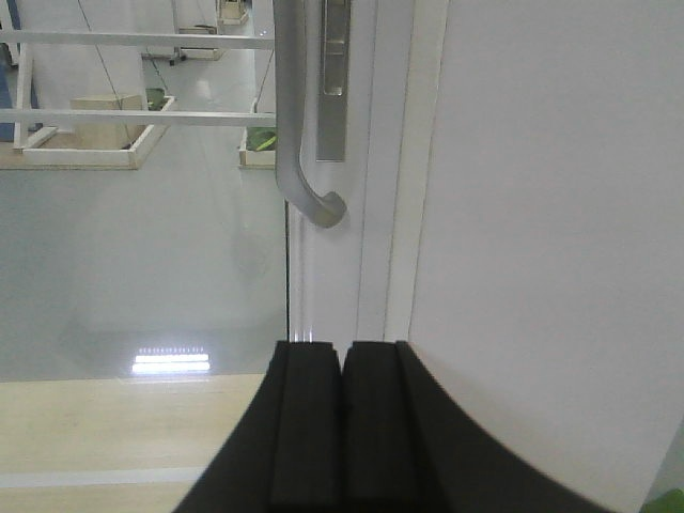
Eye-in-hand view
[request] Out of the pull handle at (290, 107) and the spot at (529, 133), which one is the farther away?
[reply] the spot at (529, 133)
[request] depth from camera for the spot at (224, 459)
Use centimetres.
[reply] about 7.8 cm
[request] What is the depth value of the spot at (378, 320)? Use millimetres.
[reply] about 602 mm
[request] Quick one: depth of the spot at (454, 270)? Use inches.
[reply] about 23.0 in
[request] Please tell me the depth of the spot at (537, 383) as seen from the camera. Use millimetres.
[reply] about 670 mm
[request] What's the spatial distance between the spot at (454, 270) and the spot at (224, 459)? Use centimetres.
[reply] about 52.6 cm
